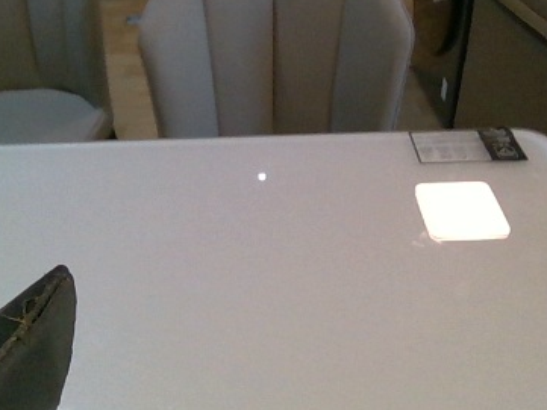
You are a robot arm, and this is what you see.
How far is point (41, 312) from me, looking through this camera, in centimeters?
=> 9 cm.
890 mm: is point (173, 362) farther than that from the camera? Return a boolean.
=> False
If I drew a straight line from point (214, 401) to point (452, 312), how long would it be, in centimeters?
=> 24 cm.
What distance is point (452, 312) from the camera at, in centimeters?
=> 57 cm.
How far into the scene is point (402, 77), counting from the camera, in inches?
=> 40 in.
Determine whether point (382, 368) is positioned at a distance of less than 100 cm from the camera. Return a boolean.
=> True
